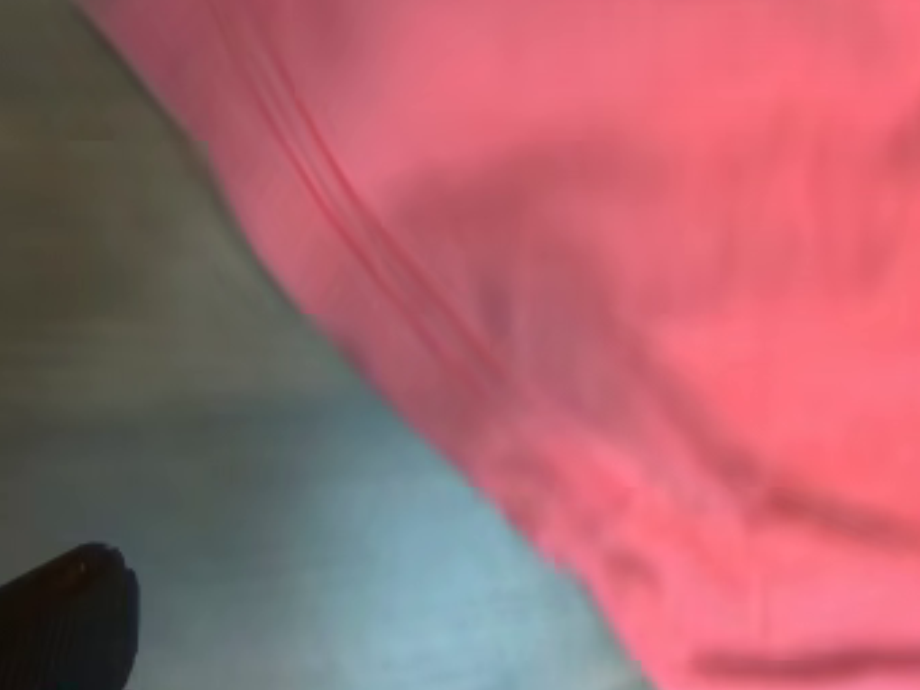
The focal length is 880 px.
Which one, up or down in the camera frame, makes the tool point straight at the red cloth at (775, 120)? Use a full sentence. In the camera picture, the vertical way to aim at the red cloth at (775, 120) is up.
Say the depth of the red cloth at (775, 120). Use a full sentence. Looking through the camera, the red cloth at (775, 120) is about 8.3 inches away.
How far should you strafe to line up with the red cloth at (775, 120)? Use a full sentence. The left-right offset of the red cloth at (775, 120) with respect to the end effector is 2.1 inches to the right.
